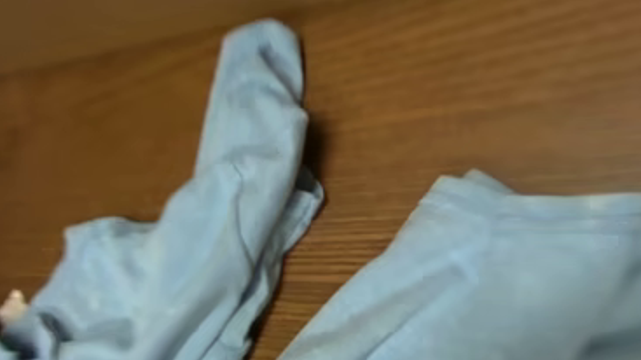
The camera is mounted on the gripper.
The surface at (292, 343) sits twenty-nine centimetres from the camera.
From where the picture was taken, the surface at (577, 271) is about twenty-three centimetres away.
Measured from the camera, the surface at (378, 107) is thirty centimetres away.
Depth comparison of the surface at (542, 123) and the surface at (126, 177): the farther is the surface at (126, 177).
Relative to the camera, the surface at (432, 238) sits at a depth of twenty-six centimetres.
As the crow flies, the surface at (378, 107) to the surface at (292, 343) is thirteen centimetres.
